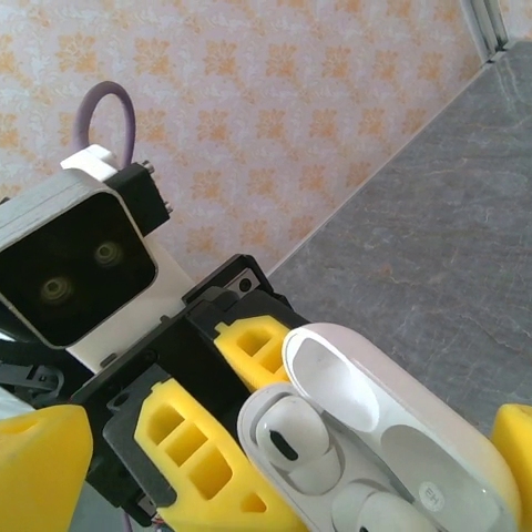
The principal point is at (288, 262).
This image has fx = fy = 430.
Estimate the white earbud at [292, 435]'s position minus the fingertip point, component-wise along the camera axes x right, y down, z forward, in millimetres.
(0, 2, 0)
